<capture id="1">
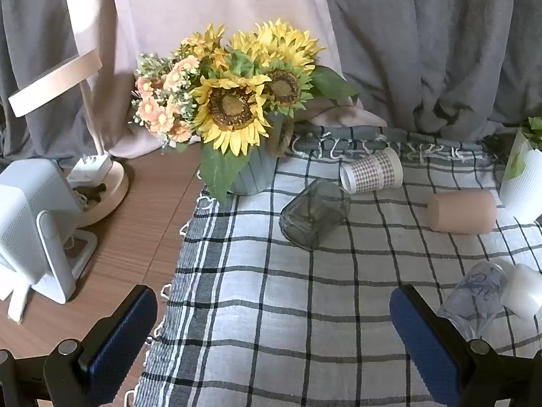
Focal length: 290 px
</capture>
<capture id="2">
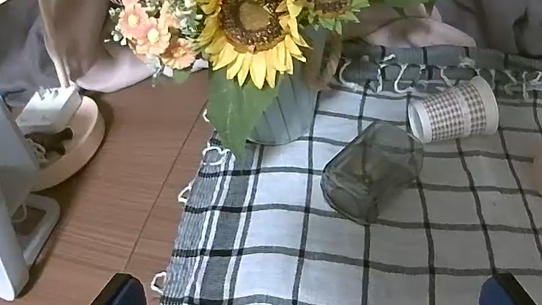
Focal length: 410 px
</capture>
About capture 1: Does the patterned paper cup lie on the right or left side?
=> right
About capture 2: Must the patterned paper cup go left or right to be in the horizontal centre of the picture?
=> left
